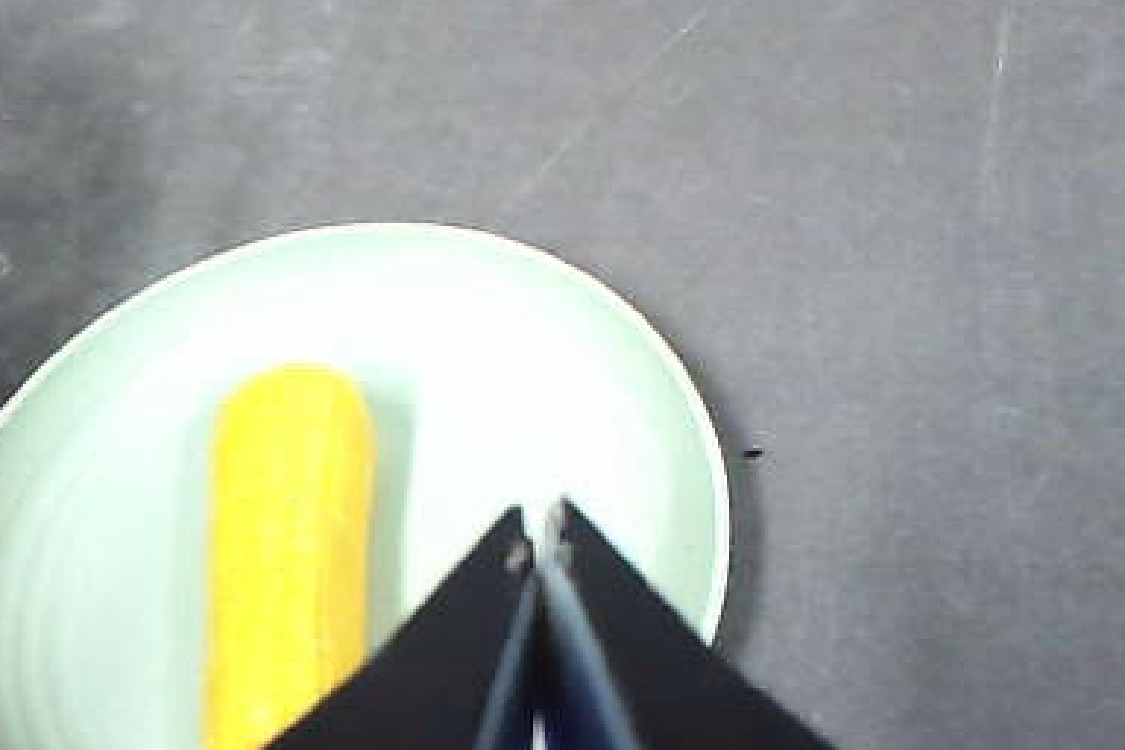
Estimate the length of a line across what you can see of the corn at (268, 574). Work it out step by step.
Physical size: about 3.8 cm
Endpoints: (205, 572), (366, 578)
Size in pixels = sqrt((366 - 205)^2 + (578 - 572)^2) = 161 px
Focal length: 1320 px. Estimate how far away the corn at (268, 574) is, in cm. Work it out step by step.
Depth = focal length * physical size / size in pixels = 1320 * 3.8 / 161 = 31.2 cm
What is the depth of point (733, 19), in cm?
47.6
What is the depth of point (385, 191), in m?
0.437
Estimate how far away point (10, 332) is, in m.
0.412
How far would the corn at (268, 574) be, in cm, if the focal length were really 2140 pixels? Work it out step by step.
Depth = focal length * physical size / size in pixels = 2140 * 3.8 / 161 = 50.5 cm
